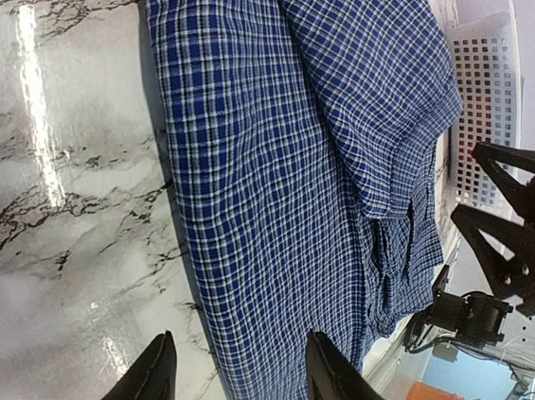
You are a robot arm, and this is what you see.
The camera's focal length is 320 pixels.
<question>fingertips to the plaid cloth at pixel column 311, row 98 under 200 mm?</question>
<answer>yes</answer>
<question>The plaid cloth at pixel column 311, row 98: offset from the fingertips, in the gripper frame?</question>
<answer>right by 37 mm; up by 61 mm; forward by 101 mm</answer>
